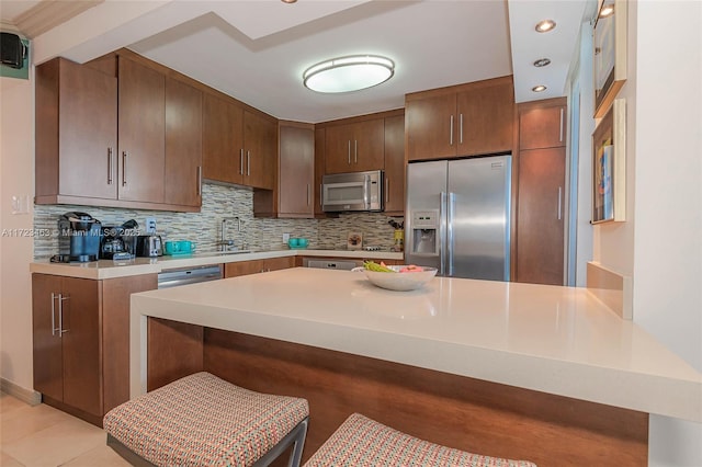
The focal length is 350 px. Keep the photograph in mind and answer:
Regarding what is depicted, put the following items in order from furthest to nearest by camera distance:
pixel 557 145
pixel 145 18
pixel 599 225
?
pixel 557 145 → pixel 145 18 → pixel 599 225

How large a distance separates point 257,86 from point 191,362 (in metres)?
2.55

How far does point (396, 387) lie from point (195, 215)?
2903 millimetres

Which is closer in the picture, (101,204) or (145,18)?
(145,18)

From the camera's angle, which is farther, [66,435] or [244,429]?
[66,435]

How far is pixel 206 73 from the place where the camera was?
9.31 feet

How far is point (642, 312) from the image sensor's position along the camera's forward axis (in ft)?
2.92

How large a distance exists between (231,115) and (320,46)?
1342mm

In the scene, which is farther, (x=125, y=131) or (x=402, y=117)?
(x=402, y=117)

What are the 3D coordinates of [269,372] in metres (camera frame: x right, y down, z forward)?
(-0.28, 0.47, 1.18)

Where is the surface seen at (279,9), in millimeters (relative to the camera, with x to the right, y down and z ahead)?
(-338, -1055, 1640)

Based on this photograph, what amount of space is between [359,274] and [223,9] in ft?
4.67

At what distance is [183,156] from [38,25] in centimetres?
111

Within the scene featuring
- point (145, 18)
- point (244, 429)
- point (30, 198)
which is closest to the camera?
point (244, 429)

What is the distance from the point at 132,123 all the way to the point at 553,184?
3240 mm

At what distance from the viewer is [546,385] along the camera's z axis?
622 millimetres

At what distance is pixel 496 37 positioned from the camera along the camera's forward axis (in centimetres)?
228

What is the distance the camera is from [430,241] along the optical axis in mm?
3160

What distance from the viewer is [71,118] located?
214 centimetres

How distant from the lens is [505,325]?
83 centimetres

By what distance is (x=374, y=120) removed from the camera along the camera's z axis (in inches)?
148

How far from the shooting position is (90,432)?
194 centimetres

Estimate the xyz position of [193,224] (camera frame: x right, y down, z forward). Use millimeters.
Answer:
(-1486, -88, 3293)
